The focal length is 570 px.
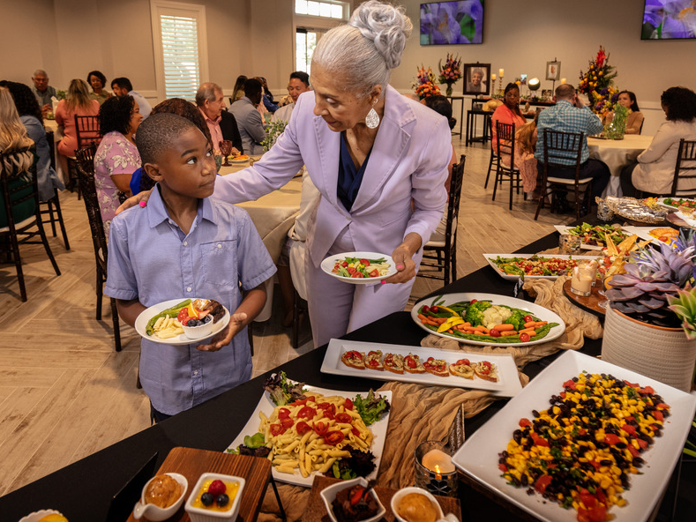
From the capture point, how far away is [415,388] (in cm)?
133

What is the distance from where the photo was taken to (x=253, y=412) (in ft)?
3.92

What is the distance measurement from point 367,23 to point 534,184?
17.8ft

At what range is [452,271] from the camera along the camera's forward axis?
3847 mm

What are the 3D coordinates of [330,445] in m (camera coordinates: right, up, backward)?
(-0.03, -0.34, -1.07)

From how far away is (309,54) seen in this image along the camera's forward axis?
13.2 m

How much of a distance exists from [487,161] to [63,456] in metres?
8.55

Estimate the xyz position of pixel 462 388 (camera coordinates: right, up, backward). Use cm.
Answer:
(26, -29, -133)

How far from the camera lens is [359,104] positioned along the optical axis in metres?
1.49

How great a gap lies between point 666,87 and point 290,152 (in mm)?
10005

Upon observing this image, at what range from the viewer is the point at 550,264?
2.11 meters

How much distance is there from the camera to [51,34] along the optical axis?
28.4 feet

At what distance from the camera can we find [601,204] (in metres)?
2.72

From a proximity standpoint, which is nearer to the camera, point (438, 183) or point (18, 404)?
point (438, 183)

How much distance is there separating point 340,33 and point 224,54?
10545 mm

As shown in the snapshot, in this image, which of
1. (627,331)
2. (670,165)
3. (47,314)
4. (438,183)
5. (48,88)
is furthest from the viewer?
(48,88)

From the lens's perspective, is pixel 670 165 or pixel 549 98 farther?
pixel 549 98

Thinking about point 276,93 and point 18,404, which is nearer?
point 18,404

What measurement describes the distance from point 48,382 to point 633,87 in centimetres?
1057

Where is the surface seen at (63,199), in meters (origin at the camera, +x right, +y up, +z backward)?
(-3.37, 0.73, -6.68)

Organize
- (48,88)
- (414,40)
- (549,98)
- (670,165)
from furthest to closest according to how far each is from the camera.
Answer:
1. (414,40)
2. (549,98)
3. (48,88)
4. (670,165)

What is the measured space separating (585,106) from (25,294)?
6.36 metres

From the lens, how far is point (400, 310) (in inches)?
74.4
